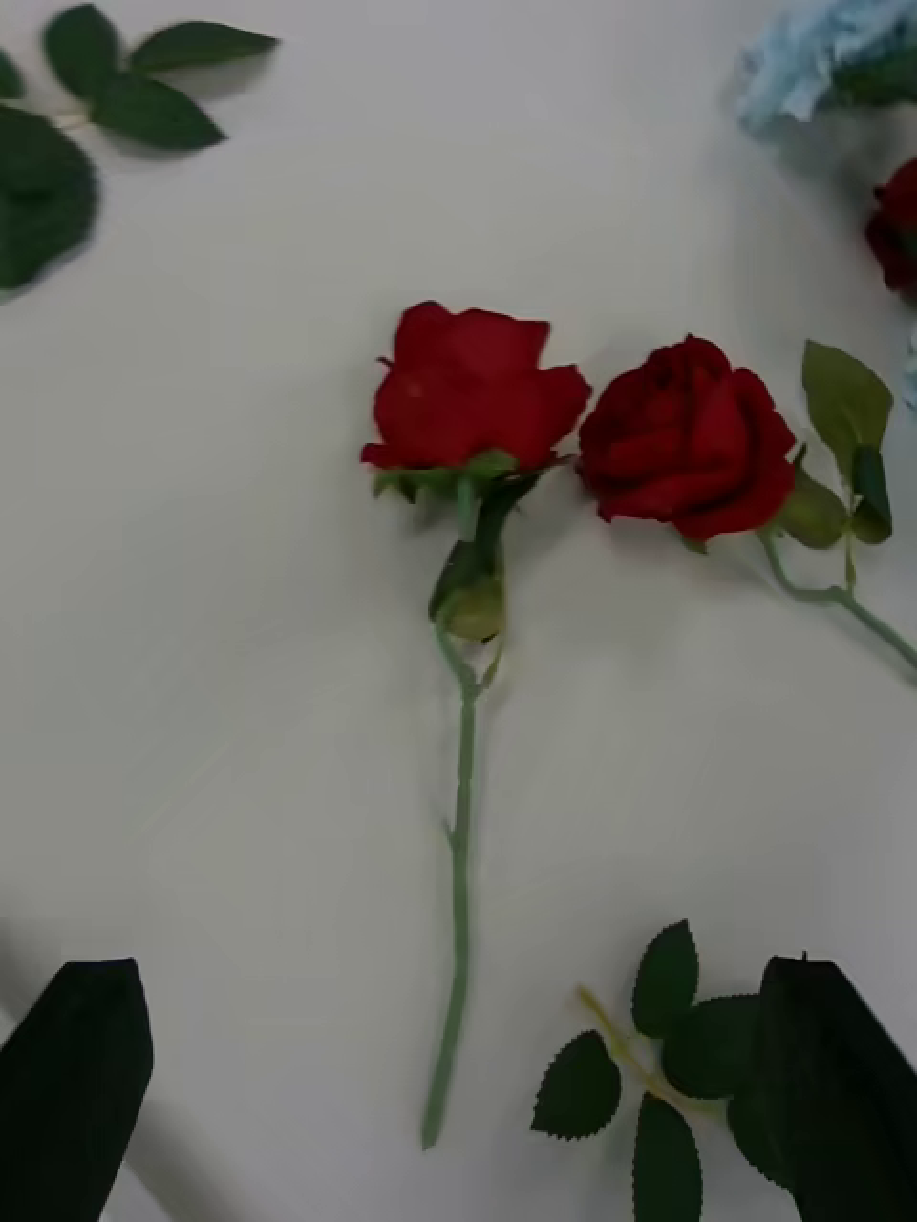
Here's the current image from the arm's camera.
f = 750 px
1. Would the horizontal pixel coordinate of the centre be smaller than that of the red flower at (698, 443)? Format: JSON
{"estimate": "yes"}
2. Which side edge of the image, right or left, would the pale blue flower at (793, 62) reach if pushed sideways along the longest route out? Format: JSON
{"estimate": "left"}
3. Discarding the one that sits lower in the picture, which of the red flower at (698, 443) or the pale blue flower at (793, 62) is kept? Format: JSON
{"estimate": "the pale blue flower"}
